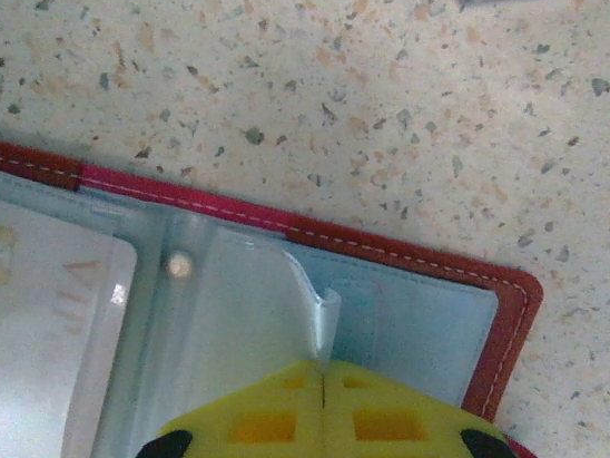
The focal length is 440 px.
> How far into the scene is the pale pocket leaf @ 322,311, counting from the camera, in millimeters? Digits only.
93
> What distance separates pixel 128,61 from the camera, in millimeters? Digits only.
84
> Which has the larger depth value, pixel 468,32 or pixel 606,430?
pixel 606,430
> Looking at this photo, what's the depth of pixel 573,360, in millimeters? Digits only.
103
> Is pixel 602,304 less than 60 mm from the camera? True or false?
false
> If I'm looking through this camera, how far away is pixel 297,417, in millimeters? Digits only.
69
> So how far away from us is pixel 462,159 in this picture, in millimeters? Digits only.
90
